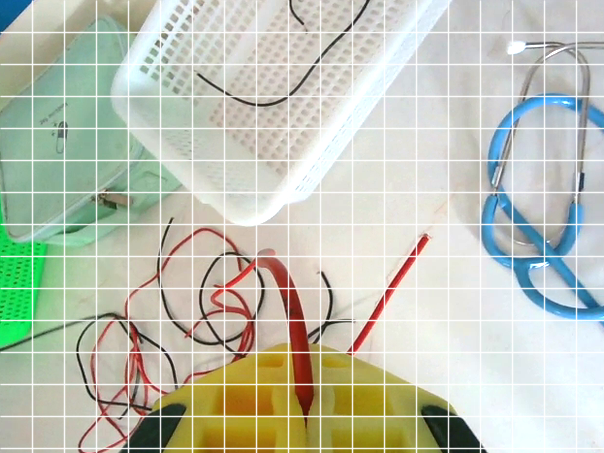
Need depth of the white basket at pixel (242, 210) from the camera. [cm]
Its depth is about 30.8 cm.
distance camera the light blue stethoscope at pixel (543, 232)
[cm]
It's 30.0 cm away.
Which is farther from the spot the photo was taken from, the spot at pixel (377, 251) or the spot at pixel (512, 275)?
The spot at pixel (377, 251) sits farther back.
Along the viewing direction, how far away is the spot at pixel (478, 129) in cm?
Close to 33.6 cm.
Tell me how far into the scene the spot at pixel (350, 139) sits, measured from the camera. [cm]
Close to 37.2 cm.
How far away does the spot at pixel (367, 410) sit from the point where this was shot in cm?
I'd estimate 7.3 cm.
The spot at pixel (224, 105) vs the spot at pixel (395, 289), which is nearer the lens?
Should be the spot at pixel (395, 289).
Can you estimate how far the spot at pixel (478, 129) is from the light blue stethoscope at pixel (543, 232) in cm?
10.3 cm or so.
